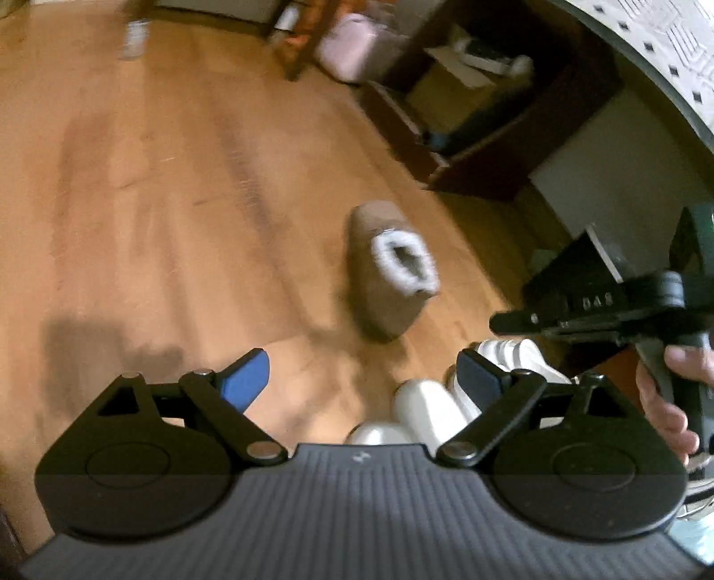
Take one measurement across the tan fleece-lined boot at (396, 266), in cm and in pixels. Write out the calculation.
Physical size ≈ 12.0 cm
Opposite edges: (349, 275), (435, 260)
Apparent size = √((435 − 349)² + (275 − 260)²) = 87 px
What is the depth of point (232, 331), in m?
0.325
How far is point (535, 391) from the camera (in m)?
0.080
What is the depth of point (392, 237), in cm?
43.1
